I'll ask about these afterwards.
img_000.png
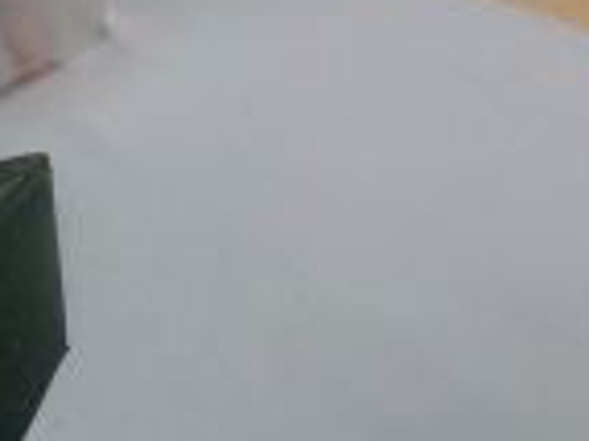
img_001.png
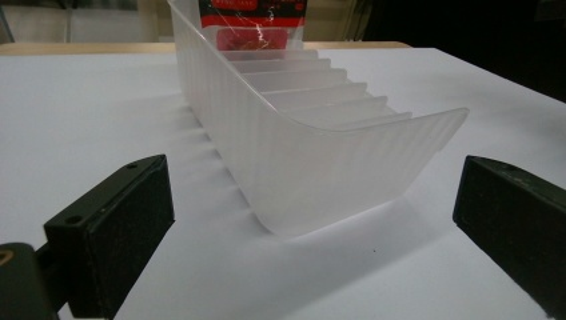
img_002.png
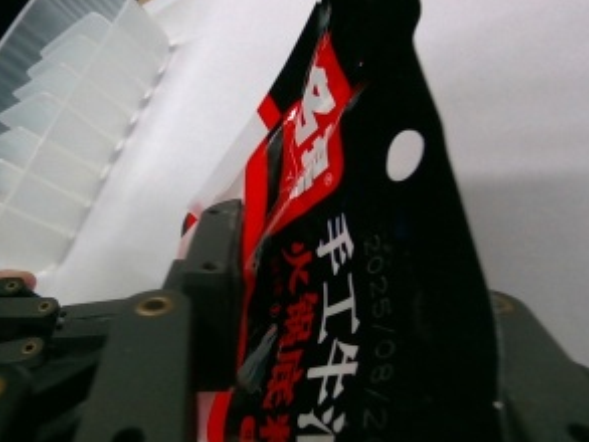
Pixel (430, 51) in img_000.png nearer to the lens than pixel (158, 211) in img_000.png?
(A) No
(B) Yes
(A)
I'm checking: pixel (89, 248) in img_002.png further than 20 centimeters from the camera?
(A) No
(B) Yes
(B)
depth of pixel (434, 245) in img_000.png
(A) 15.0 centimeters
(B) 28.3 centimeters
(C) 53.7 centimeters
(B)
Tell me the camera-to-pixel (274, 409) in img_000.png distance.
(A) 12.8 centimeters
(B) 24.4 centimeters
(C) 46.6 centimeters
(B)
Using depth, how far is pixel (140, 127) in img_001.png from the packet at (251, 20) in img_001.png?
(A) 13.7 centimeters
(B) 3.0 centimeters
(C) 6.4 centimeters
(A)
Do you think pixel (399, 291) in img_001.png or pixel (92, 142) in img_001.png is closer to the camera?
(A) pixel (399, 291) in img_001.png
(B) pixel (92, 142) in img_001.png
(A)
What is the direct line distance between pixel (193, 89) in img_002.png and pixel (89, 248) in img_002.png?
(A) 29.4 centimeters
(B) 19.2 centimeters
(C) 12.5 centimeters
(C)
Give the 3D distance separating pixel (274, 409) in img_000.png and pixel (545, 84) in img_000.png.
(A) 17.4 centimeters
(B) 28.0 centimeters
(A)
